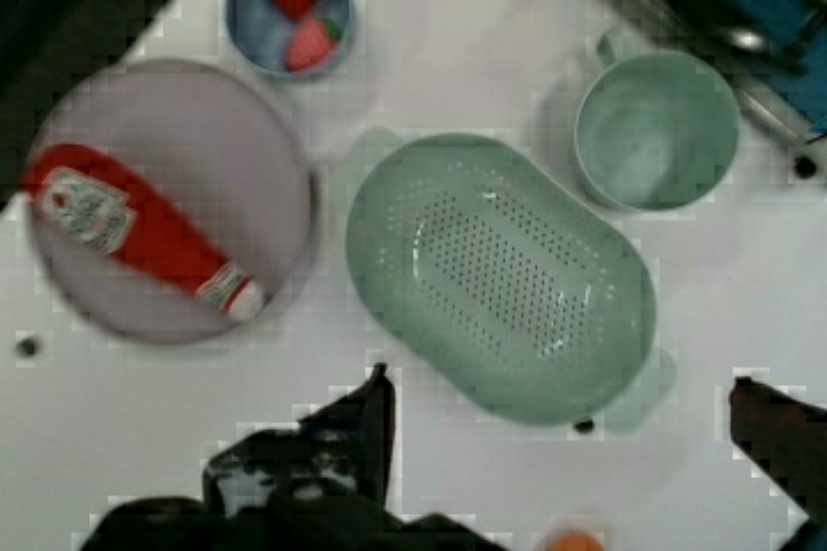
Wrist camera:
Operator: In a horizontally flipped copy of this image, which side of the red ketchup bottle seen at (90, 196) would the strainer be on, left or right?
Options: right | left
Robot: left
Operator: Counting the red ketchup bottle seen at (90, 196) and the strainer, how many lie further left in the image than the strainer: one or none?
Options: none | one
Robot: one
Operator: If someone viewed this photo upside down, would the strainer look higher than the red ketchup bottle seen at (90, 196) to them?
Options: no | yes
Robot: yes
